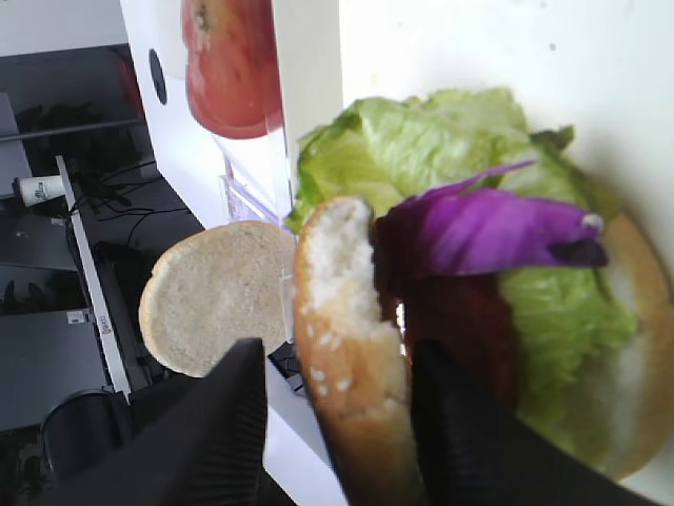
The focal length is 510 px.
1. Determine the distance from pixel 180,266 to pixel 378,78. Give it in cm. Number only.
13.4
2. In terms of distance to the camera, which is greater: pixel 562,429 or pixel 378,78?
pixel 378,78
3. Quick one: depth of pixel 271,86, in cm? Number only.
21.4
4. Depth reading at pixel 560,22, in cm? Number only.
11.6
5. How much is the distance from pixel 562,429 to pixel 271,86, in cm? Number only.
16.4
